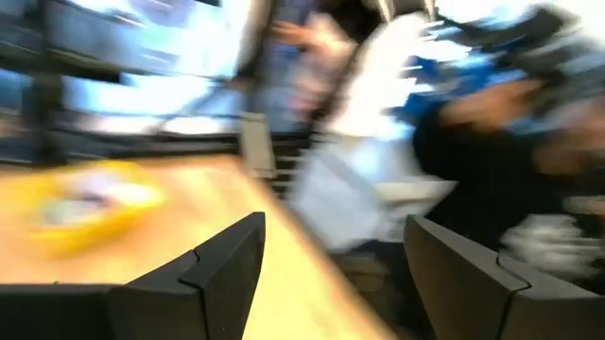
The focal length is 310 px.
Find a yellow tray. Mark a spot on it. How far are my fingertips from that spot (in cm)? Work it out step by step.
Where the fingertips would meet: at (333, 226), depth ≈ 11.0 cm
Yellow tray: at (39, 188), depth ≈ 41.7 cm
Ahead = object depth - fingertip depth = 41.7 - 11.0 = 30.7 cm
Right of the fingertips ≈ -37.7 cm
Down from the fingertips ≈ 0.2 cm
Straight-line distance = sqrt(ahead^2 + right^2 + down^2) = sqrt(30.7^2 + (-37.7)^2 + 0.2^2) = 48.6 cm
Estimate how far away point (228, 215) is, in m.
0.567
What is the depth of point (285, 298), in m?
0.453
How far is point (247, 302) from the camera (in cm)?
8.6
